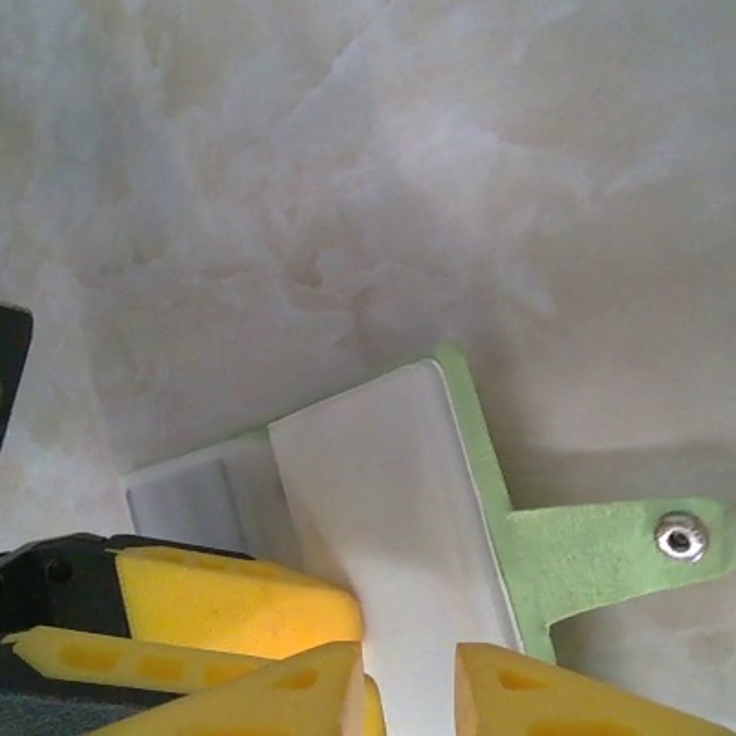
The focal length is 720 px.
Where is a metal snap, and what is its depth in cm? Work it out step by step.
Location: (678, 539)
Edge pixels: (652, 536), (709, 536)
Span in pixels = 709 − 652 = 57 px
True span ≈ 1.1 cm
Depth = focal length × true span / span in pixels = 720 × 1.1 / 57 = 13.9 cm
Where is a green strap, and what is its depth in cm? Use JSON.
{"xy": [627, 546], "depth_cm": 14.7}
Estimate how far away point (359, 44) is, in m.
0.19
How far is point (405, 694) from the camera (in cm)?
18.1
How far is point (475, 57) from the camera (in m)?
0.17
